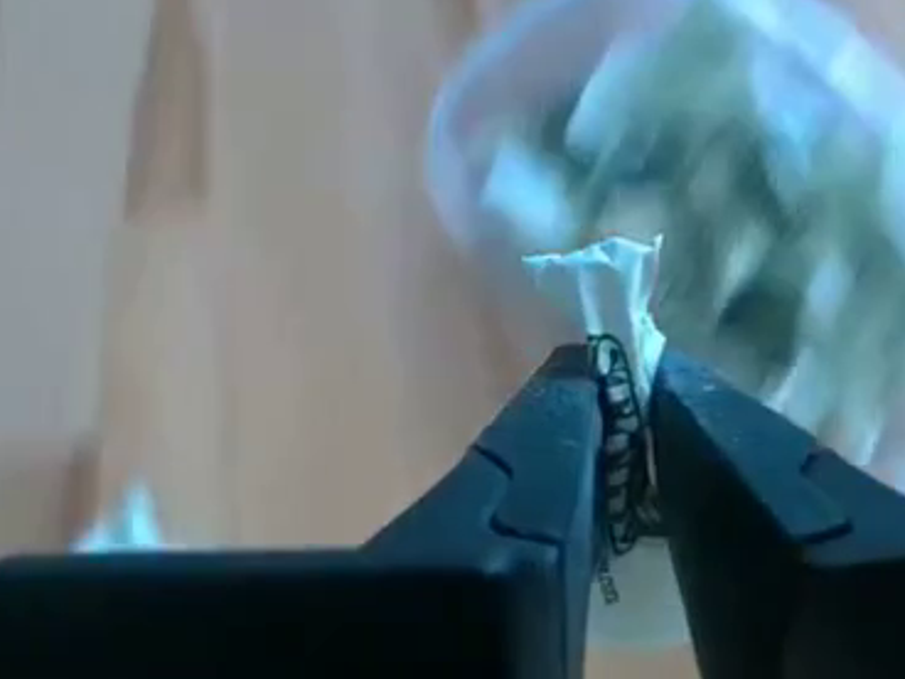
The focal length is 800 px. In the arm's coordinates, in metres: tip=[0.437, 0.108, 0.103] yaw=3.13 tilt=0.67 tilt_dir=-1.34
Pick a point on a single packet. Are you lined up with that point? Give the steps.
Single packet: at (606, 289)
Going straight down, the gripper lands at: (668, 424)
Gap right in the image: about -0.001 m
Gap up in the image: about 0.009 m
Image right, in the arm's axes = (cos(yaw), sin(yaw)) = (cos(3.13), sin(3.13)) = (-1.000, 0.012)
Image up, in the arm's axes = (-sin(yaw), cos(yaw)) = (-0.012, -1.000)
Move = gap right * image right + gap up * image up = -0.001 * (-1.000, 0.012) + 0.009 * (-0.012, -1.000) = (0.001, -0.009) m
New position = tip + move = (0.437, 0.108) + (0.001, -0.009) = (0.438, 0.099) m
Length of the move = sqrt(0.001^2 + (-0.009)^2) = 0.009 m
Lined up (within 0.02 m)? 0.009 < 0.02, so yes
